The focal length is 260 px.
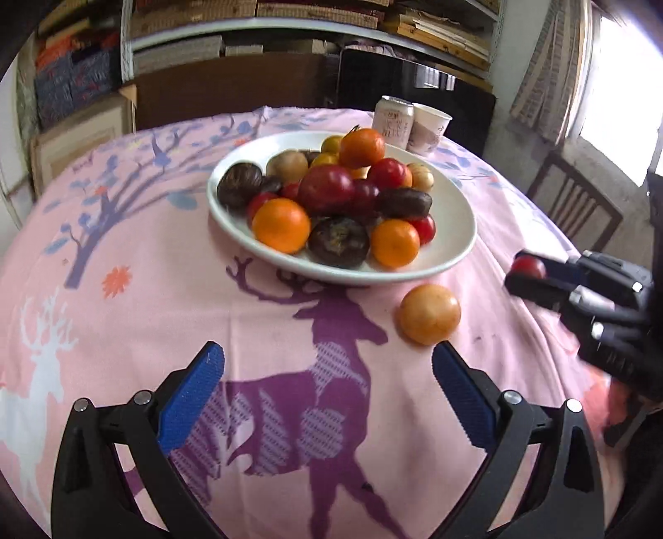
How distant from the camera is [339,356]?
14.8cm

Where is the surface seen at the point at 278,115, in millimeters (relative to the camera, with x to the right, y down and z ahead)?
(-100, -319, 439)

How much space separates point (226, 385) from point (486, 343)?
183 mm

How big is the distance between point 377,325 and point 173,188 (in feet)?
0.843

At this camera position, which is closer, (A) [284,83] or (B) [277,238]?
(B) [277,238]

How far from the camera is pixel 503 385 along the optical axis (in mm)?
140

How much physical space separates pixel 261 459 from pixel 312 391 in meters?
0.049

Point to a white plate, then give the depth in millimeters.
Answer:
(451,207), 241 millimeters

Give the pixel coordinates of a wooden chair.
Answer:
[576,203]

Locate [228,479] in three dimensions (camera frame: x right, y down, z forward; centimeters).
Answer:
(-5.1, 10.6, 9.2)

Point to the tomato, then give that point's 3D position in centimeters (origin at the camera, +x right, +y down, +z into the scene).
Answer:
[527, 268], at (13.1, -0.4, 13.0)

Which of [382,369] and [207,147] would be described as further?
[207,147]

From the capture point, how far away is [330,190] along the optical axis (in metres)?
0.171

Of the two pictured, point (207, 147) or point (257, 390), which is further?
point (207, 147)

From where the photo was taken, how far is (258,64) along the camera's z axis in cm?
74.7

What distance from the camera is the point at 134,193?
0.231m

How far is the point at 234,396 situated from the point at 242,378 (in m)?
0.011

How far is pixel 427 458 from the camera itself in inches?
4.28

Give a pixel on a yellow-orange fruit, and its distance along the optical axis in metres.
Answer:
(429, 314), 0.146 metres

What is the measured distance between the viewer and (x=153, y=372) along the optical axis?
0.120 m

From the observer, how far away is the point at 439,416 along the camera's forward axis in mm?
126
